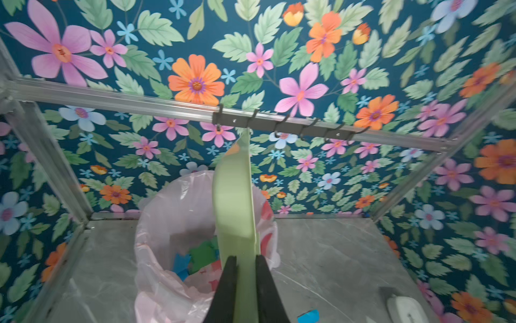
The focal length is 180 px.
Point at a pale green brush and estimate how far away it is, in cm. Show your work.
Position in the image: (239, 241)
Edge pixels: (217, 229), (255, 225)
Size in the image = √((255 − 217)² + (229 − 225)²) = 38 px
Actual size ≈ 2.3 cm
Depth = focal length × actual size ÷ size in the image = 180 × 2.3 ÷ 38 = 10.9 cm
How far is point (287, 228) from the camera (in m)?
0.712
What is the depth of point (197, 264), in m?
0.471
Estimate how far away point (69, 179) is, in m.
0.504
